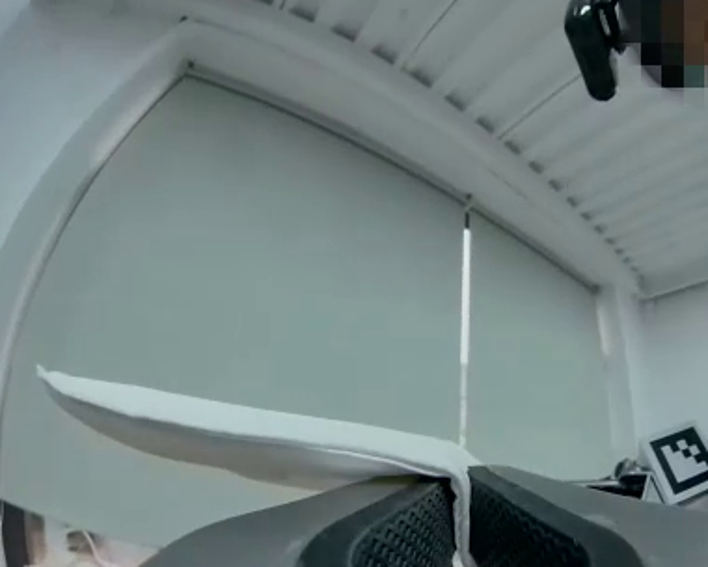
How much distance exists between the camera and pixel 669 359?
156.0 centimetres

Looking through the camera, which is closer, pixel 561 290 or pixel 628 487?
pixel 628 487

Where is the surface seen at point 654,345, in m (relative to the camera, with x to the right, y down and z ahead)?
(3.034, 0.555, 1.754)

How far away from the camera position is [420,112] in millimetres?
1359

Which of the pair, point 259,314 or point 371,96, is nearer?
point 259,314

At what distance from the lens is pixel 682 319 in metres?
1.57

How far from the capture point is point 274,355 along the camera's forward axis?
980mm

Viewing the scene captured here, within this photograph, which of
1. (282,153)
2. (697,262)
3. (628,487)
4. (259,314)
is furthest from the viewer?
(697,262)

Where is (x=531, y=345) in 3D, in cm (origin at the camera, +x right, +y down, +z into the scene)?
(105.4, 36.4, 142.7)

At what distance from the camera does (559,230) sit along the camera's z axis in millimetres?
1698

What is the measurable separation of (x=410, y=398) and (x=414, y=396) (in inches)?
0.74

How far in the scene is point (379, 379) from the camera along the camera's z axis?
1.06 m

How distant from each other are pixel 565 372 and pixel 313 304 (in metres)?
1.67

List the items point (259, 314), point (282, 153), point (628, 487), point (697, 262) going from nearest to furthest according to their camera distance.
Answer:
point (628, 487) → point (259, 314) → point (282, 153) → point (697, 262)

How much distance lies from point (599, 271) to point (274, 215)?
251.8 centimetres

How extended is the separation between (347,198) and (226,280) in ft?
2.09

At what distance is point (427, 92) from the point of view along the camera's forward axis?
4.671ft

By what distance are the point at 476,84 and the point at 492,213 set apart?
802mm

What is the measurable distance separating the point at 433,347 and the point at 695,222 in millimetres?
2632

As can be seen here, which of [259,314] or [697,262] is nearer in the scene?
[259,314]

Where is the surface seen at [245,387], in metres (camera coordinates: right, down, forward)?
(-0.368, 0.321, 0.908)

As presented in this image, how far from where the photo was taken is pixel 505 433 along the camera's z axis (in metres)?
1.14

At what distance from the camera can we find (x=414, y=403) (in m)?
1.07
